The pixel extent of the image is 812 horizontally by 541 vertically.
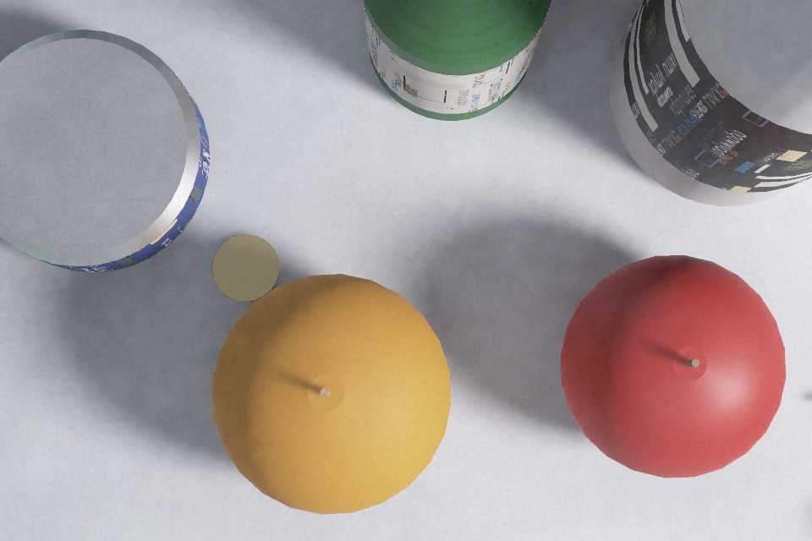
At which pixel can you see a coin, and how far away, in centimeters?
[245,267], 59.0 centimeters

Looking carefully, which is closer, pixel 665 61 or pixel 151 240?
pixel 665 61

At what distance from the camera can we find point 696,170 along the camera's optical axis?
54.0 centimetres

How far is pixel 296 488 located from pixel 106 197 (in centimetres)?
12.5

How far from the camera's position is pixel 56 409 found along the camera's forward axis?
588 millimetres

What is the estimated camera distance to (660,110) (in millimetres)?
515

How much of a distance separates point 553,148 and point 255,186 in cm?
11.2

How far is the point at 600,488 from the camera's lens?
23.01 inches

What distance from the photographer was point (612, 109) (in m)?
0.594

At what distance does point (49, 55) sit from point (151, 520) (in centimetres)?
17.3

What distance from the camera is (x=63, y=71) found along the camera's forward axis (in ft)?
1.846

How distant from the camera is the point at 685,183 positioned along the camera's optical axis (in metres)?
0.568

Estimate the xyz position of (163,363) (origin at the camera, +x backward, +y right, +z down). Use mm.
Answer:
(-589, -90, 34)

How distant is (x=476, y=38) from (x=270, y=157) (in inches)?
5.13

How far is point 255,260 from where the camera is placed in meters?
0.590

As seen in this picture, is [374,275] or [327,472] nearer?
[327,472]

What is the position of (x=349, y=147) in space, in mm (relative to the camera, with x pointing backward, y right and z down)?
(-595, -21, -46)

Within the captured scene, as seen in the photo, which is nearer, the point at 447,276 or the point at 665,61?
the point at 665,61
